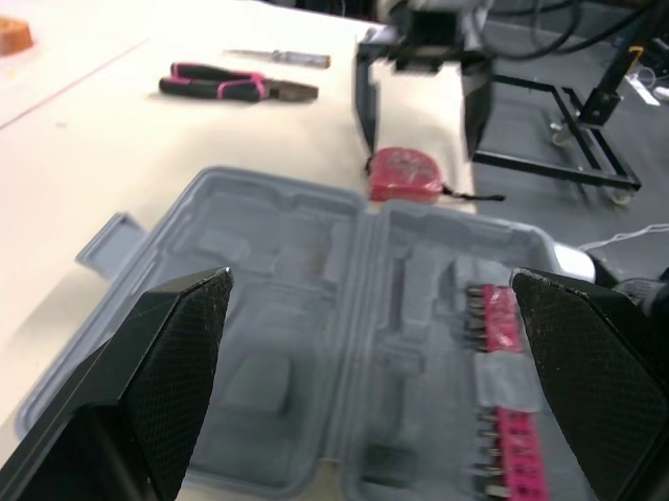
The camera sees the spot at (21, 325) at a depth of 204 millimetres.
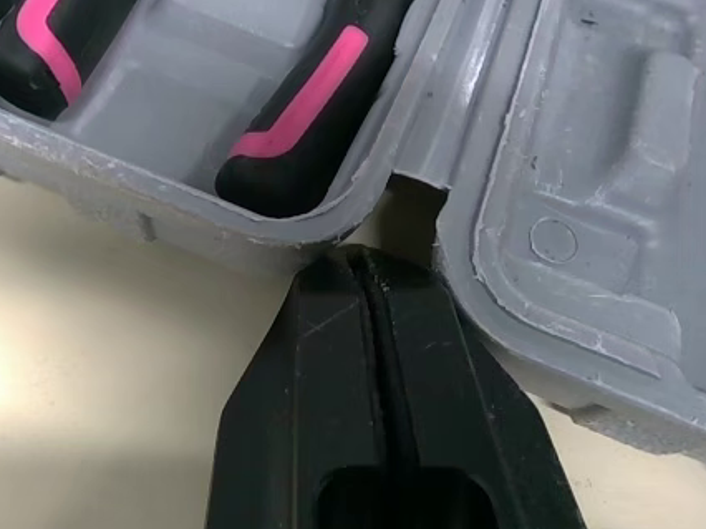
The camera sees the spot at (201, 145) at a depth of 98 millimetres.
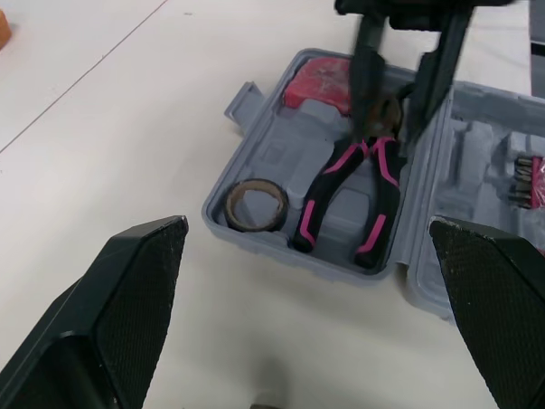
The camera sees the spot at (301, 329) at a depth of 198 millimetres.
